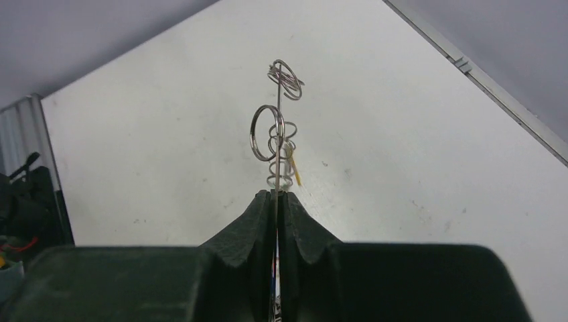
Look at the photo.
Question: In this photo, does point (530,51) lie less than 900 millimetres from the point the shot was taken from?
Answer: yes

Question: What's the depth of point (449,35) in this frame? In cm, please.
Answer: 52.1 centimetres

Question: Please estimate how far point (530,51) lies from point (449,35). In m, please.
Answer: 0.136 metres

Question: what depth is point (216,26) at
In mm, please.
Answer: 610 millimetres

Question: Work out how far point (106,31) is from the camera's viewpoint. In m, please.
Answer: 0.586 metres

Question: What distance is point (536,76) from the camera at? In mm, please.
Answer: 429 millimetres

